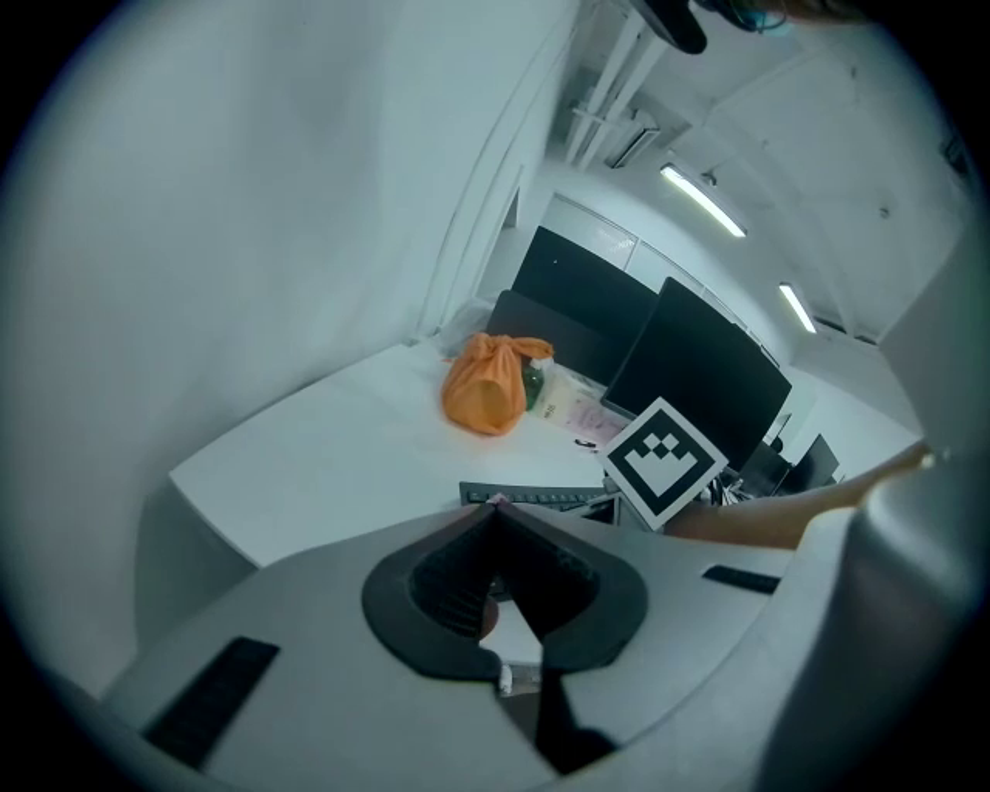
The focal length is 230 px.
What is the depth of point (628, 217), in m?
2.16
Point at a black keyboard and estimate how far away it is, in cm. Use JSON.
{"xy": [562, 498], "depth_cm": 30.8}
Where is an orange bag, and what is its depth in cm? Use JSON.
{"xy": [483, 395], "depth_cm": 38.0}
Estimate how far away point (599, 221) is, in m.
2.23
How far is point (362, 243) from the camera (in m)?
0.35
